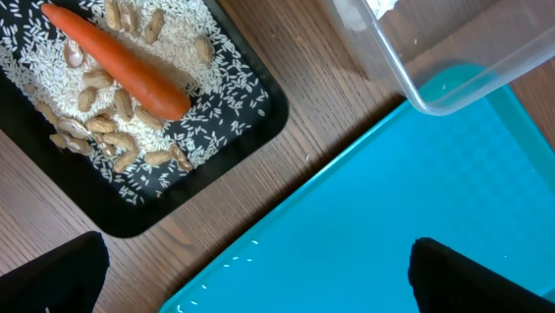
For the carrot, the width is 2.5 centimetres.
End to end, the carrot spans about 12.4 centimetres.
As for the black tray and the carrot, the farther away is the black tray.
